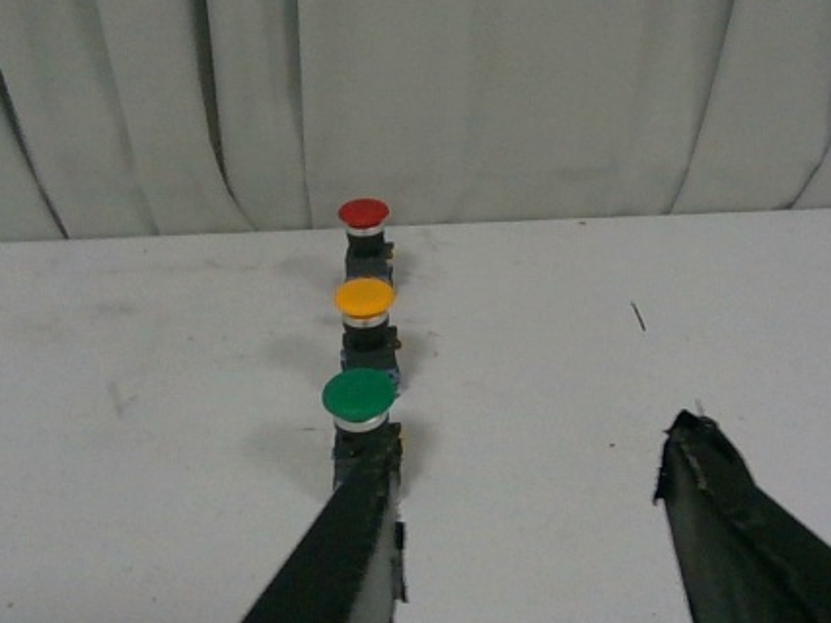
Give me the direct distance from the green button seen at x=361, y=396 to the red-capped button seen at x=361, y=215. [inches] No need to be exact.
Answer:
8 inches
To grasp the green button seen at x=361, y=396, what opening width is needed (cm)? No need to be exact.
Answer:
4 centimeters
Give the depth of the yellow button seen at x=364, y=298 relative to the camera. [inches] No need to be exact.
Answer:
19 inches
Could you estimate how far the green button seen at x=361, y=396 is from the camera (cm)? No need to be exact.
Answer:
40 centimeters
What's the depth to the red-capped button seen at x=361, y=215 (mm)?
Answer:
573 millimeters
